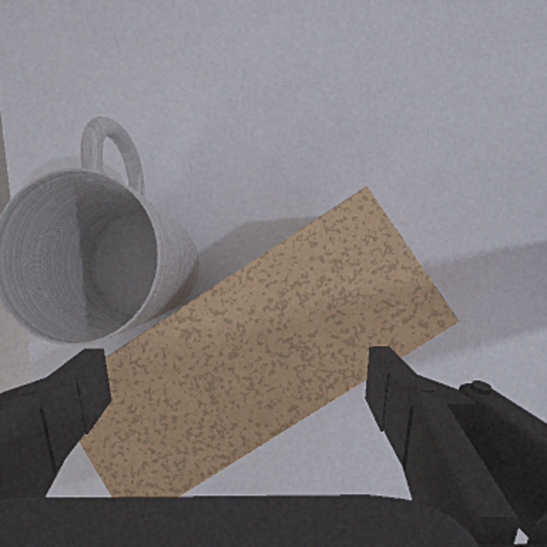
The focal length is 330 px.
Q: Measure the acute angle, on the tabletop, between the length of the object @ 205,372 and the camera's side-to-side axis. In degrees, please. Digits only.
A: 33
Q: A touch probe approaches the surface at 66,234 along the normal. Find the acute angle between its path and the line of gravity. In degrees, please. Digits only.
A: 86
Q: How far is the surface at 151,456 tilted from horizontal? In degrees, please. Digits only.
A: 0
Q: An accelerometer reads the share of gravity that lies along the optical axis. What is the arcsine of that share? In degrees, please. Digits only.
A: 87
